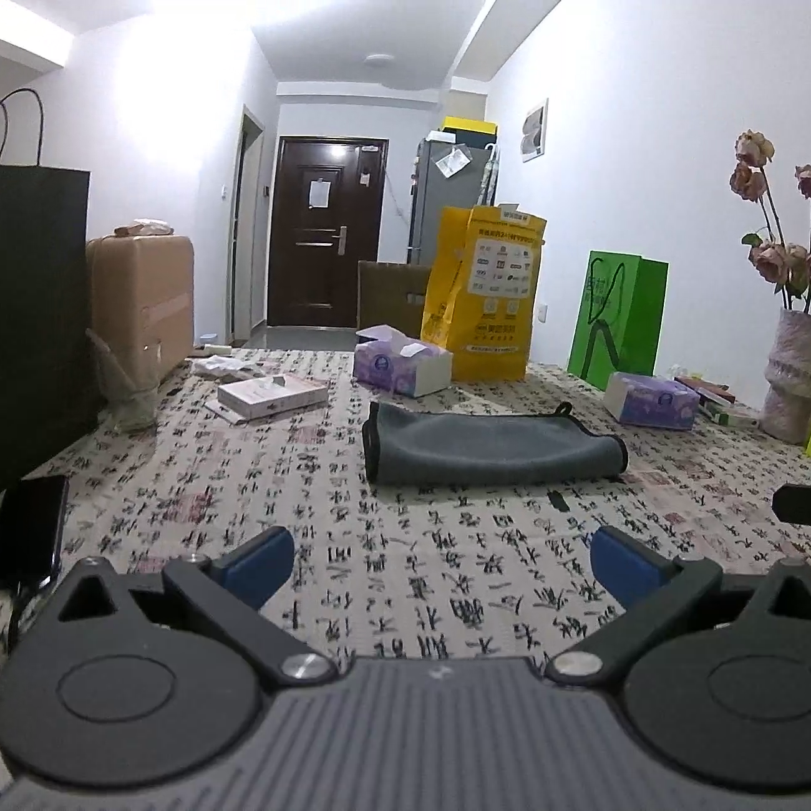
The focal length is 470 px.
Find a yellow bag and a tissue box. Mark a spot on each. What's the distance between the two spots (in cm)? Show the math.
Yellow bag: pixel (485, 271), depth ≈ 73.6 cm
Tissue box: pixel (392, 362), depth ≈ 70.4 cm
Gap in the image plane ≈ 21.3 cm
Depth gap = 73.6 - 70.4 = 3.2 cm
Total distance = √(gap in the image plane² + depth gap²) = √(21.3² + 3.2²) = 21.5 cm
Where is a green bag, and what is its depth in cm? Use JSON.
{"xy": [617, 330], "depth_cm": 82.6}
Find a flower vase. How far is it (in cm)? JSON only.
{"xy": [801, 356], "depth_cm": 64.2}
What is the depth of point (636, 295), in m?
0.784
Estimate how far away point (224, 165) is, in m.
2.787
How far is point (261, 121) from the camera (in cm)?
344.4
